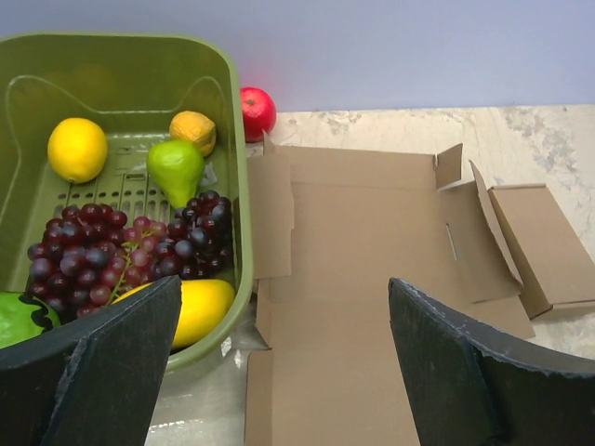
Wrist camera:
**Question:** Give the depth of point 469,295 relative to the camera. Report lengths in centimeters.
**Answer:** 47.2

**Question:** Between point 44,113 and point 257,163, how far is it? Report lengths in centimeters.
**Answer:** 27.1

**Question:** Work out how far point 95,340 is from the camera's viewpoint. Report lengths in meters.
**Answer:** 0.086

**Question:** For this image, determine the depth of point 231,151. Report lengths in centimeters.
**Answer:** 42.0

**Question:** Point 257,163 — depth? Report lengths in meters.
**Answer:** 0.465

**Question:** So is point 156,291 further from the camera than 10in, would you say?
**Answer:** No.

